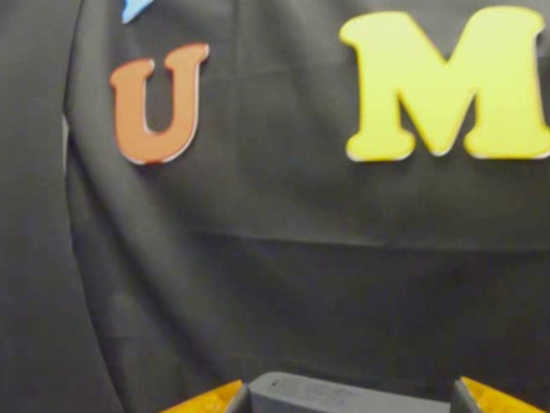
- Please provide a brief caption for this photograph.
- Colourful letters against dark fabric
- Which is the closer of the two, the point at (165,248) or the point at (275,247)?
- the point at (275,247)
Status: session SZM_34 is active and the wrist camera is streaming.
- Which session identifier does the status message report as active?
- The active session is SZM_34.
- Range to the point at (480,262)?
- 0.621 m
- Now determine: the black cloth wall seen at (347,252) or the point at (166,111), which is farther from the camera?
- the point at (166,111)
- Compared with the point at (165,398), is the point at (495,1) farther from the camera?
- no
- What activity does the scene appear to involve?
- Handling or arranging letter shapes
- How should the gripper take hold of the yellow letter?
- Gently, by one of its strokes
